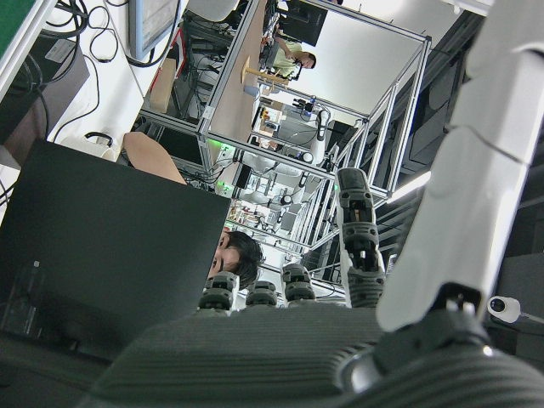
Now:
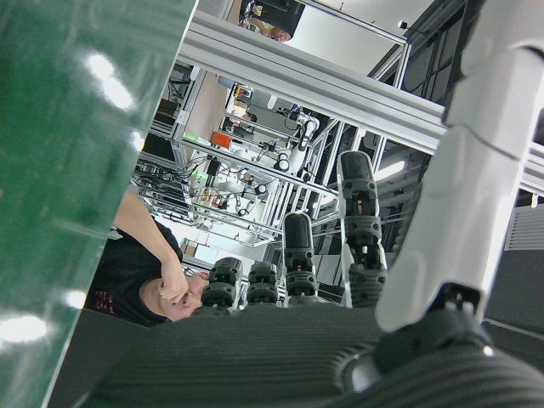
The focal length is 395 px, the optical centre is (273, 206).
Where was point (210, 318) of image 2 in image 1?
on the gripper
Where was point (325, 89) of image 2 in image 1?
out of view
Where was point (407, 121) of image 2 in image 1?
out of view
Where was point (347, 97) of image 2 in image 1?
out of view
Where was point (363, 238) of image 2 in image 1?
moved
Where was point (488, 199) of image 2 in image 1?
moved
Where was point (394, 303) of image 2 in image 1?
on the gripper
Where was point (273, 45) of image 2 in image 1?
out of view
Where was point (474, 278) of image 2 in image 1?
on the gripper
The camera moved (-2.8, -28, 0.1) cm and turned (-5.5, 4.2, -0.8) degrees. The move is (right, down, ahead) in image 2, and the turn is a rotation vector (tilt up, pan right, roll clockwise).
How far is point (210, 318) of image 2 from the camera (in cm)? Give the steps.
Match in image 1: it moves with the camera, so can't triangulate
Depth: about 10.5 cm
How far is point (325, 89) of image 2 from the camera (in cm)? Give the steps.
Match in image 1: out of view, so can't triangulate
Depth: about 50.8 cm
